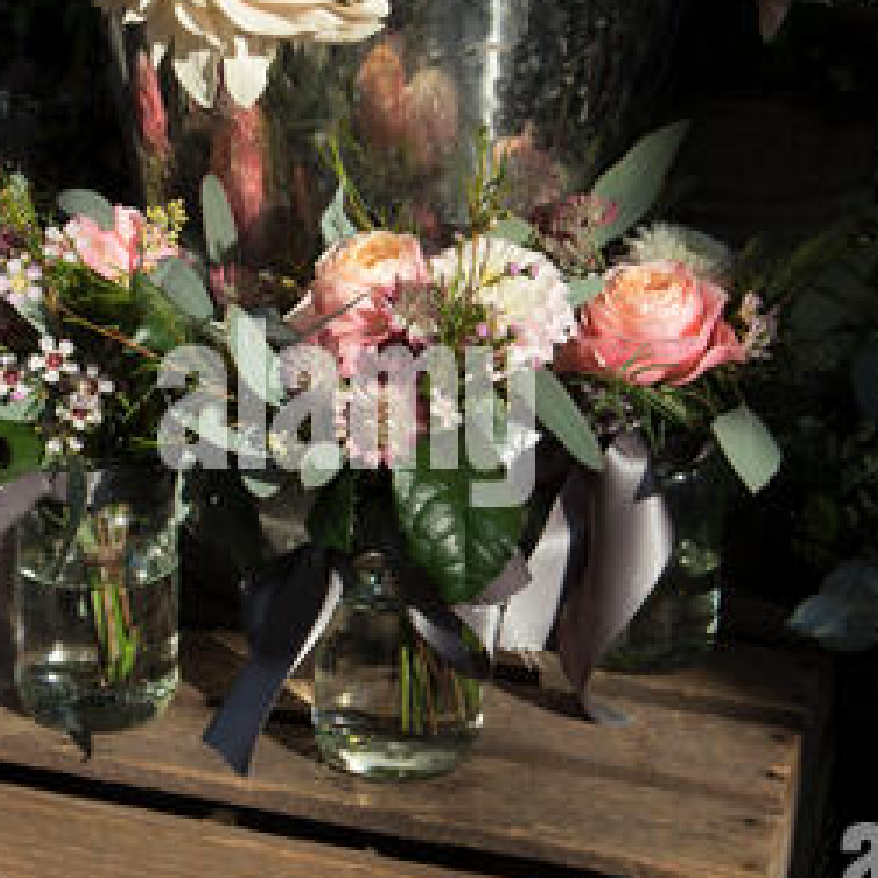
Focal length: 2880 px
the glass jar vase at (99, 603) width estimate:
0.07m
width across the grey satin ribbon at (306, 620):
0.04m
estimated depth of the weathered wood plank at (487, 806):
1.23m
